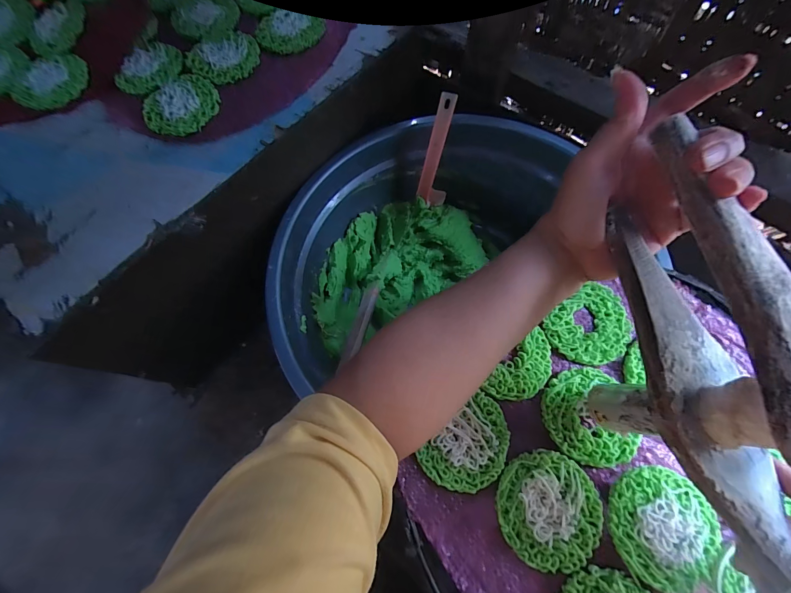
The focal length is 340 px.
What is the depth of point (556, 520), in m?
0.260
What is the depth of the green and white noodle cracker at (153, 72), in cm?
38.3
